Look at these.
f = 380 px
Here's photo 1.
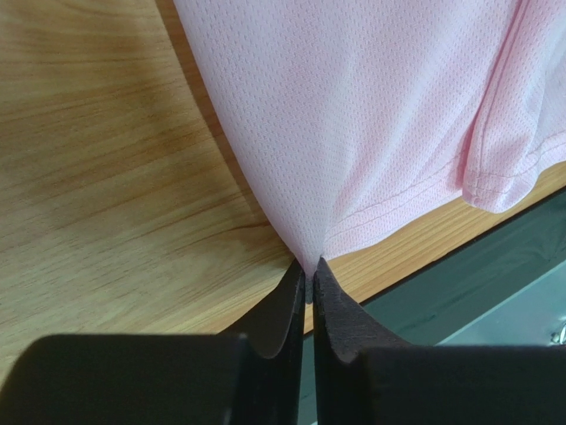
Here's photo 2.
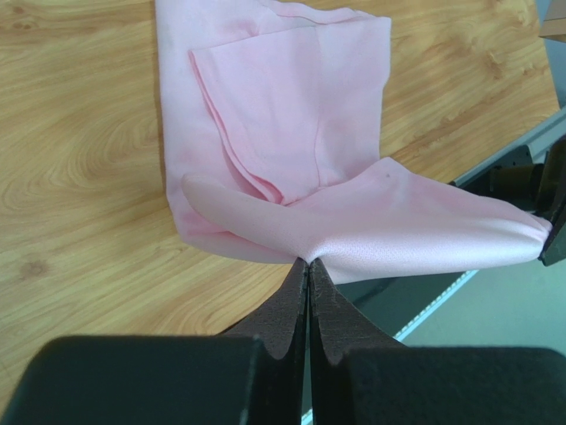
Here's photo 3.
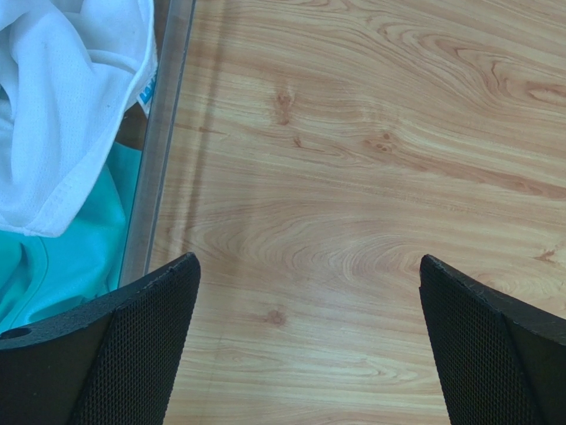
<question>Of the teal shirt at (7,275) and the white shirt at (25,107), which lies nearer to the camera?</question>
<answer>The white shirt.</answer>
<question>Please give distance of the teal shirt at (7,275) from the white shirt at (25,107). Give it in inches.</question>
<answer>4.3 inches.</answer>
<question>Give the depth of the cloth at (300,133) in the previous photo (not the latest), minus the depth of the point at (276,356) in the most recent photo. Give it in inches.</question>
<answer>2.8 inches.</answer>
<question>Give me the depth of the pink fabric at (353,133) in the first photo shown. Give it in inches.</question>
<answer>4.5 inches.</answer>
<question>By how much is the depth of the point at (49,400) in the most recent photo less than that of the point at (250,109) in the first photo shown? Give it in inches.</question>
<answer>1.1 inches.</answer>
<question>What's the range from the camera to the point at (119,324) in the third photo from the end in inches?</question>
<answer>5.0 inches.</answer>
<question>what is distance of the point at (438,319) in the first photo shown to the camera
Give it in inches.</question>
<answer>10.2 inches.</answer>
